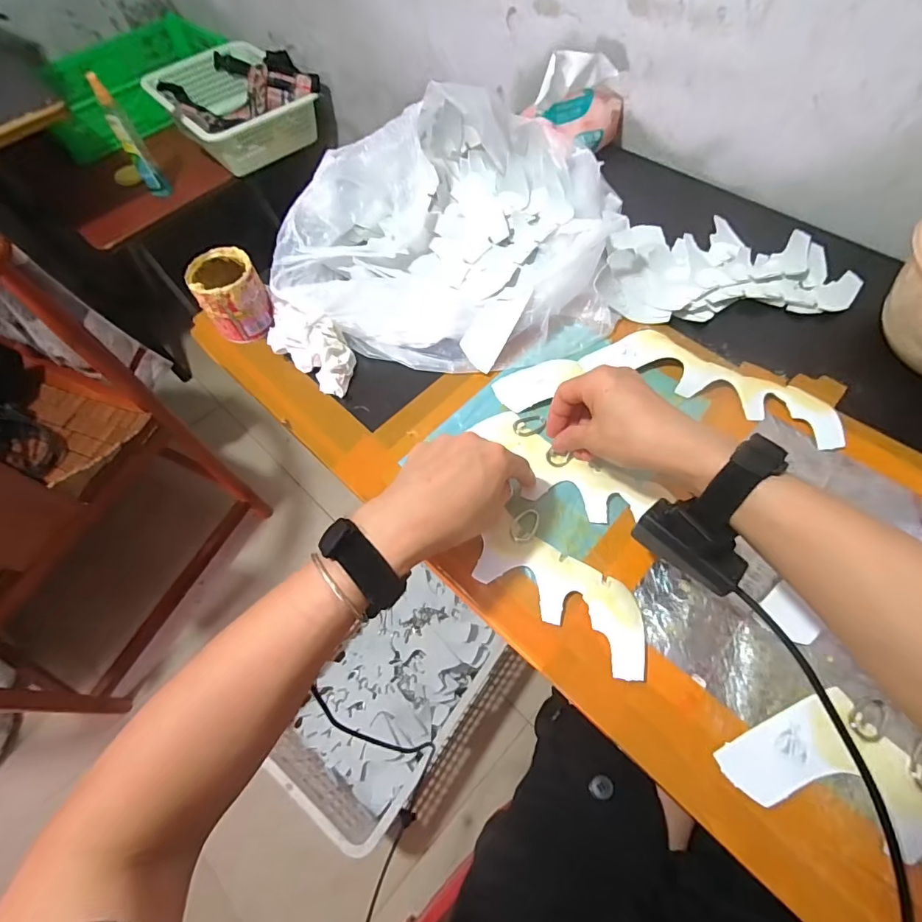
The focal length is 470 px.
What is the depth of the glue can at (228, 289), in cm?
49.7
